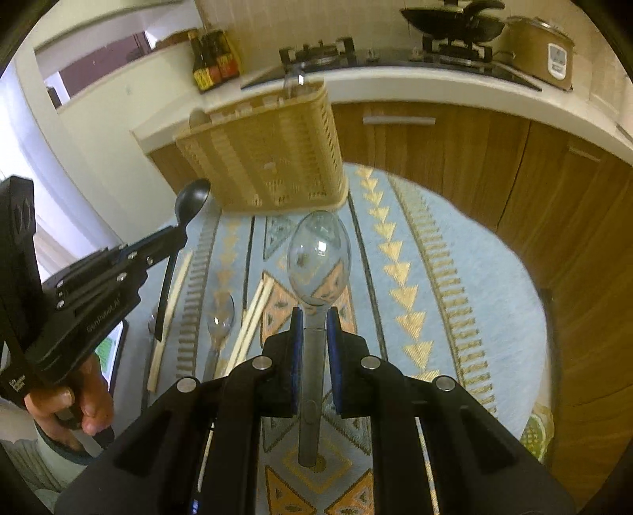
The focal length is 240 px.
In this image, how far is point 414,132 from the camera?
41.5cm

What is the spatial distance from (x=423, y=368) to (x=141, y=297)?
1.251 feet

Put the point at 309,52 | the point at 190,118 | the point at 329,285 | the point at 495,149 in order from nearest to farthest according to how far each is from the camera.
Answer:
the point at 329,285, the point at 190,118, the point at 495,149, the point at 309,52

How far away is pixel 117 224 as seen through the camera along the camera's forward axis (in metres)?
0.508

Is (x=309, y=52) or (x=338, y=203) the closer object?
(x=338, y=203)

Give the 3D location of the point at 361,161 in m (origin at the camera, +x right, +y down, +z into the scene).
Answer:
(0.101, -0.216, 0.506)

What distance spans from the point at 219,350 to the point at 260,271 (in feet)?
0.328

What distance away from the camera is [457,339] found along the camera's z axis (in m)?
0.179

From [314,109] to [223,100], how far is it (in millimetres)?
418

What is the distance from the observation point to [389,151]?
18.49 inches

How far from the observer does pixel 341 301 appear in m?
0.229

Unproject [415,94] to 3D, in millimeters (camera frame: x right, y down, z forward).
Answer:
(180, -293, 338)

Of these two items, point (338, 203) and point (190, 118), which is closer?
point (190, 118)

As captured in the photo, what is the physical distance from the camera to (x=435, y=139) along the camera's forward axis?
414 millimetres

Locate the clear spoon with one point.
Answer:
(319,258)

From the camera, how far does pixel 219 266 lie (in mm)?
294

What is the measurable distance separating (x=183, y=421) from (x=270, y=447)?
166 millimetres

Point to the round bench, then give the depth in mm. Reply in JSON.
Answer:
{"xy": [495, 269], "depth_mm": 203}

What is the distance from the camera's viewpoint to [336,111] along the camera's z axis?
41.5 centimetres
